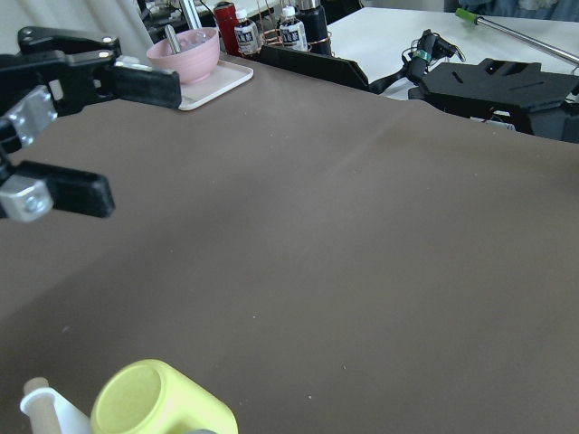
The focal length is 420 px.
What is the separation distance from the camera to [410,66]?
98.3 cm

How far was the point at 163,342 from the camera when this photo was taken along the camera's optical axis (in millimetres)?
487

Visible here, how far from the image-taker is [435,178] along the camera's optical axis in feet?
1.948

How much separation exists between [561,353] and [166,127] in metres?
0.842

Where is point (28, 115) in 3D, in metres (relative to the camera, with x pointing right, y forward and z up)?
(-0.145, 0.230, 0.056)

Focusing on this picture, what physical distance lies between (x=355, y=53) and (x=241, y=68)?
0.374 meters

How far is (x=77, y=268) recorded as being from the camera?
62.9cm

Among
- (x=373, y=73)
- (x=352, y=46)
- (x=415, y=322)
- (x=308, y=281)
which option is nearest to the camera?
(x=415, y=322)

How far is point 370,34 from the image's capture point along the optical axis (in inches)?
53.51

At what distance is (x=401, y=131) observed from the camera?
706 mm

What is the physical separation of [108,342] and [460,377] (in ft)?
1.300

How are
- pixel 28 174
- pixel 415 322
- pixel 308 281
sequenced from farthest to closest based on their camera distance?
1. pixel 308 281
2. pixel 415 322
3. pixel 28 174

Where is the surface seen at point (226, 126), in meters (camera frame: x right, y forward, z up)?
(-0.135, 0.883, 0.189)

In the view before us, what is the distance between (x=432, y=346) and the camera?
40.5cm

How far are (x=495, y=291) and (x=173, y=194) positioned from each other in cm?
52.1

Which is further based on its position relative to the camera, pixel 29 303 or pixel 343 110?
pixel 343 110

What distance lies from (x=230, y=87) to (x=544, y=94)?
673mm

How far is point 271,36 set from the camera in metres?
1.251

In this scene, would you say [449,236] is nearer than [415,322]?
No

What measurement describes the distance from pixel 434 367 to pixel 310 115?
565 millimetres

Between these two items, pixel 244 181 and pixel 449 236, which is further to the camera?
pixel 244 181

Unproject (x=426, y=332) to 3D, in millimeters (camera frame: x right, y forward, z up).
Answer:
(136, 419, -117)

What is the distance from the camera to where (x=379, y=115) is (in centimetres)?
76.6
